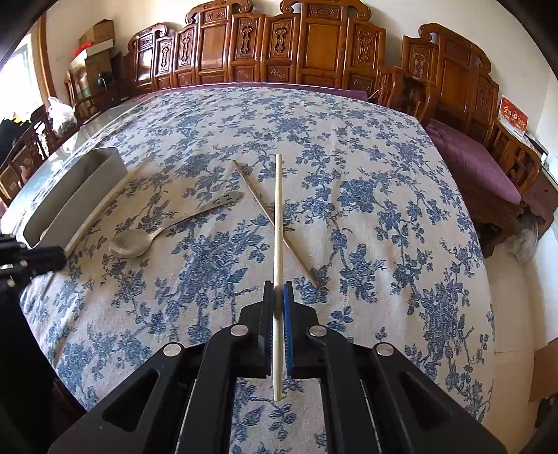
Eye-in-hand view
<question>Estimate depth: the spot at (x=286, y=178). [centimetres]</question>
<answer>26 cm</answer>
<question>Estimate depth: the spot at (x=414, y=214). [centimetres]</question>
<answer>23 cm</answer>
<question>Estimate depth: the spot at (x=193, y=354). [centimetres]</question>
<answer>6 cm</answer>
